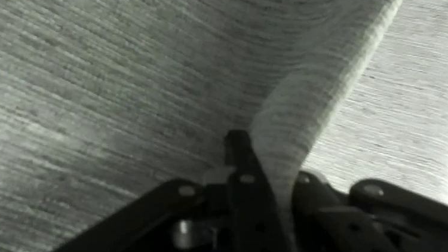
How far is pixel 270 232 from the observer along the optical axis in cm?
10.0

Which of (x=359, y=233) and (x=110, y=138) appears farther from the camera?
(x=110, y=138)

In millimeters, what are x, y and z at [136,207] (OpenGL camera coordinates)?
(-23, -21, -112)

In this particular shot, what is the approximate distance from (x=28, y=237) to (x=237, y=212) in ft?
0.29

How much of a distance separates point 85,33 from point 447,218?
0.13 metres

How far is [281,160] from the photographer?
14.2cm

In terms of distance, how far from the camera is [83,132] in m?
0.16

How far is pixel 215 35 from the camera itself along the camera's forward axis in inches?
7.47

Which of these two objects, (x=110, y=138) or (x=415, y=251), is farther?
(x=110, y=138)

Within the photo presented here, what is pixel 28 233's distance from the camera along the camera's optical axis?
151 millimetres

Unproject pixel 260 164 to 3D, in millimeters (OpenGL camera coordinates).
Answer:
(11, -12, -141)

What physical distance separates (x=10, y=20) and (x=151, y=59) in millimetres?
55

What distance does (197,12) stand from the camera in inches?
7.30

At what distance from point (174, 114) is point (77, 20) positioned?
54mm

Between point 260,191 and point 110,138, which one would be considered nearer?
point 260,191

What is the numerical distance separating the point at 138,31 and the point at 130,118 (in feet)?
0.12

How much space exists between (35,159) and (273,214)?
0.304ft

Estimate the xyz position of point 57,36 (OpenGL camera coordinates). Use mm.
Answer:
(-62, 34, -157)

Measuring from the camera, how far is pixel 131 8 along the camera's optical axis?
0.562 ft

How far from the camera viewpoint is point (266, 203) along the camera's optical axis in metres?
0.11

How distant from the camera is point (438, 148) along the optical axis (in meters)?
0.28
